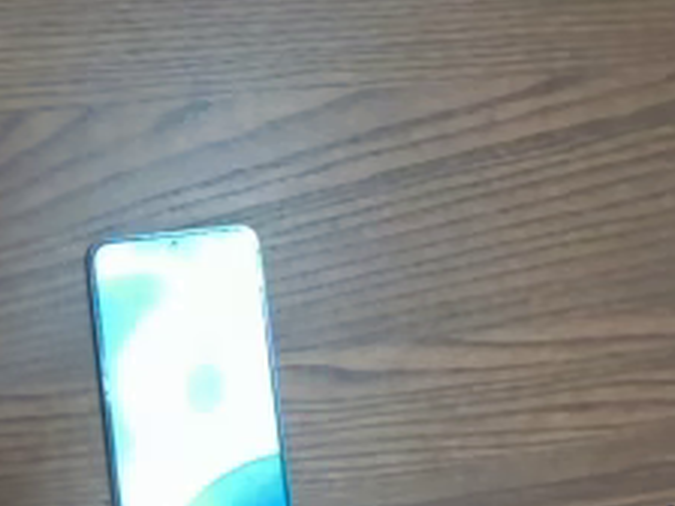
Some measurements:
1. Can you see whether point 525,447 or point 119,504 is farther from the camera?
point 525,447
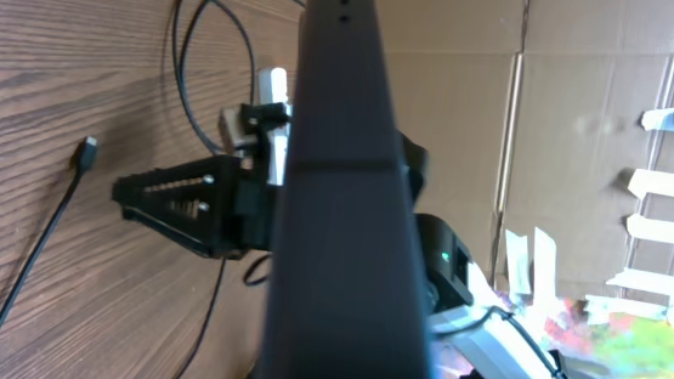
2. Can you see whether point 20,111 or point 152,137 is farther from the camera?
point 152,137
